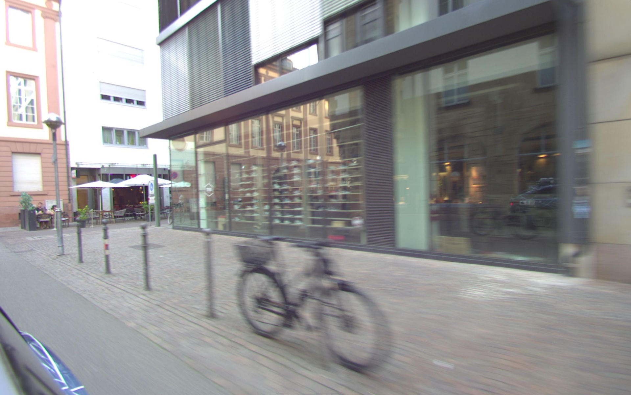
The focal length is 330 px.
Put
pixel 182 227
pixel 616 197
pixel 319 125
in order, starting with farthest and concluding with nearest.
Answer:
pixel 182 227 > pixel 319 125 > pixel 616 197

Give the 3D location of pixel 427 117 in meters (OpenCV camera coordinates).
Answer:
(2.34, -1.54, 6.54)

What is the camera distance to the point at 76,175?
19657mm

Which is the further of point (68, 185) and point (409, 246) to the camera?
point (68, 185)

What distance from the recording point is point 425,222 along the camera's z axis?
22.3ft

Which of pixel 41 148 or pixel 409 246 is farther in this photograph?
pixel 41 148

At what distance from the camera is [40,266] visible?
7762 millimetres

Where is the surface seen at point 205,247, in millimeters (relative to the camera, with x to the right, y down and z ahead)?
(-2879, 1346, 8986)

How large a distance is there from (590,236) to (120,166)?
24.7 meters

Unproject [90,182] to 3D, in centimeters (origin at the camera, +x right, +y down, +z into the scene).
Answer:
(-1489, -89, 2220)

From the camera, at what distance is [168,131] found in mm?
12651

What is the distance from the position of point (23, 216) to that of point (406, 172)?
1944 centimetres

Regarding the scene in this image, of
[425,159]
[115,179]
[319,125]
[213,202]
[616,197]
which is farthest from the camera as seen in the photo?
[115,179]

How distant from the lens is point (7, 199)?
18.2 meters

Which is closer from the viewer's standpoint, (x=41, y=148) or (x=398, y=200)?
(x=398, y=200)

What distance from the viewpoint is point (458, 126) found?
9.14 metres

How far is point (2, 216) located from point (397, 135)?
21.8 meters

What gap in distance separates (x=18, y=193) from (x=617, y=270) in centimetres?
2499

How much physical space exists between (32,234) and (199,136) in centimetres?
938

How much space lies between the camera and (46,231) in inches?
652

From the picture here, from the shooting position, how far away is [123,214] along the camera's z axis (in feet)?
64.1

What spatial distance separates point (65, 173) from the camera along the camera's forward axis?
2014 centimetres

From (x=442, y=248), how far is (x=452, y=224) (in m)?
0.58
